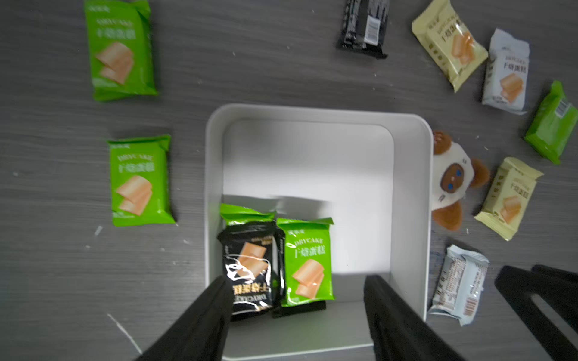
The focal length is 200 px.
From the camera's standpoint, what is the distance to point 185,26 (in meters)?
0.195

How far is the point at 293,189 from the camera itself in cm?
20.8

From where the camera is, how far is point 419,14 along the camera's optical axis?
23.1cm

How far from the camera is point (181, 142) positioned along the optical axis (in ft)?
0.650

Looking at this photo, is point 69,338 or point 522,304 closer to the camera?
point 522,304

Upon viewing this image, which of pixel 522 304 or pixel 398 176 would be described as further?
pixel 398 176

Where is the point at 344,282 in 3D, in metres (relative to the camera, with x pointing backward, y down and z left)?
(-0.221, 0.109, -0.058)

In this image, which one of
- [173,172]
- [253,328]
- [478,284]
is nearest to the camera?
[253,328]

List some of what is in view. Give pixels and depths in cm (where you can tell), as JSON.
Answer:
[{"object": "storage box", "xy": [312, 110]}, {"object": "cookies", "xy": [250, 268], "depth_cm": 17.3}, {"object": "dark wood-grain table", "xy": [47, 281]}]

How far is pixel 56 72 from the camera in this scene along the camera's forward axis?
181 millimetres

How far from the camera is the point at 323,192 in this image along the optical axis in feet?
0.703

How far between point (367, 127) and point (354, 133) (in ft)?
0.054

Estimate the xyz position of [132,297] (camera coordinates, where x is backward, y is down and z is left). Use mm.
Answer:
(-195, 110, 154)

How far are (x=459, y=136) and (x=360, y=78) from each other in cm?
14.0

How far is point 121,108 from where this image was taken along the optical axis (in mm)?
190

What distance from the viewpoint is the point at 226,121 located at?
0.181 meters

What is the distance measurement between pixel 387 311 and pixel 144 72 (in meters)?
0.236

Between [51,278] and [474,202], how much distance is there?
45.4 cm
